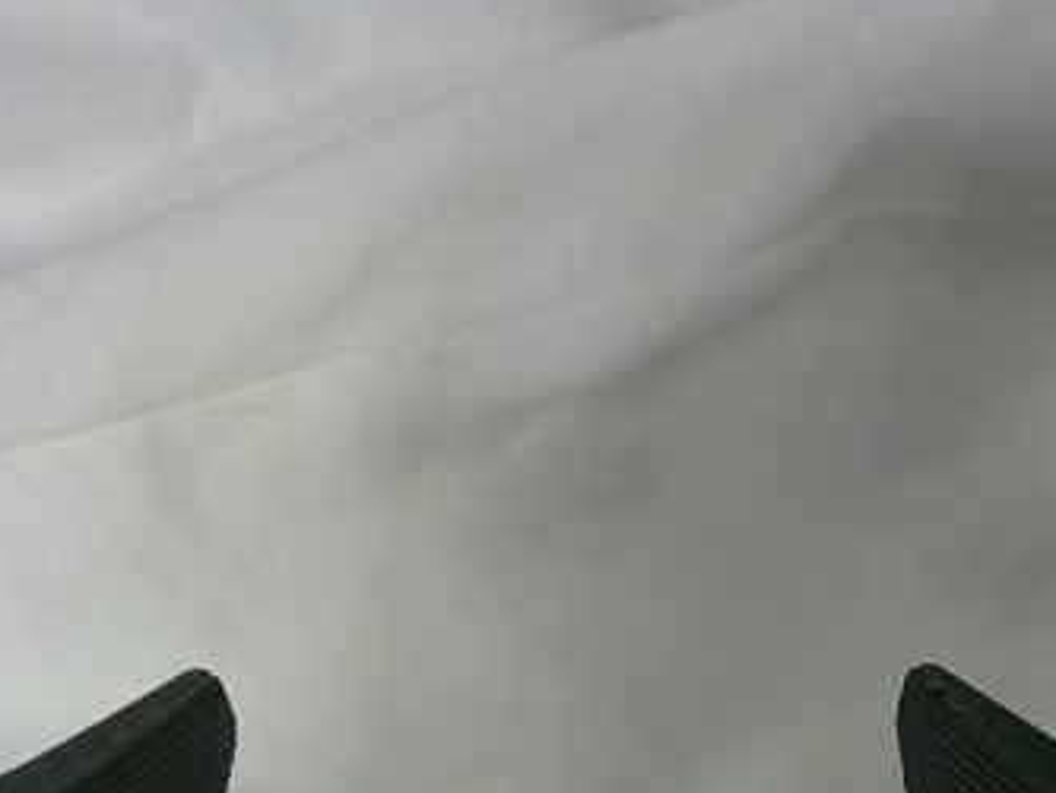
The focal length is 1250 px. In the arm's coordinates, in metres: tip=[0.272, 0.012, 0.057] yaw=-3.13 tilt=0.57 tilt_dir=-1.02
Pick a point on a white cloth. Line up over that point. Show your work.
White cloth: pixel (553, 271)
Where the gripper would land: (658, 553)
Offset right in the image ≈ -0.015 m
Offset up in the image ≈ 0.042 m
Image right, in the arm's axes = (cos(yaw), sin(yaw)) = (cos(-3.13), sin(-3.13)) = (-1.000, -0.012)
Image up, in the arm's axes = (-sin(yaw), cos(yaw)) = (0.012, -1.000)
Move = offset right * image right + offset up * image up = -0.015 * (-1.000, -0.012) + 0.042 * (0.012, -1.000) = (0.016, -0.042) m
Target = tip + move = (0.272, 0.012) + (0.016, -0.042) = (0.288, -0.030) m
Distance to move = sqrt(0.016^2 + (-0.042)^2) = 0.045 m
Lined up to begin with (within 0.02 m)? 0.045 >= 0.02, so no
